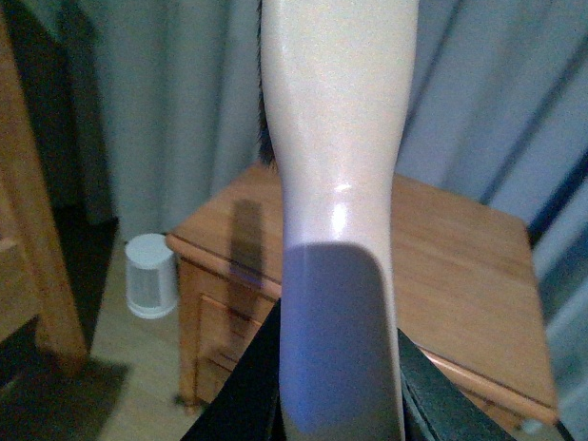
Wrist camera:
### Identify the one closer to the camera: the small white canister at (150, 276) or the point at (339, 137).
Looks like the point at (339, 137).

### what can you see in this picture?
a long, blurry white object close to the camera stands in front of a wooden piece of furniture, with a small white container on the floor and blue-grey curtains behind.

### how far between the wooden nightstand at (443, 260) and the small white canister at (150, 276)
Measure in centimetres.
Straight line: 52.9 cm.

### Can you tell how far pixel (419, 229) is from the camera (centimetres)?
It's about 59.6 cm away.

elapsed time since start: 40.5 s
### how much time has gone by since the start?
40.5 seconds have gone by.

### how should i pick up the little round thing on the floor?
grip it gently around its sides and lift it straight up, keeping it upright in case there's something inside.

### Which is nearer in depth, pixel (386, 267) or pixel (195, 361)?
Pixel (386, 267).

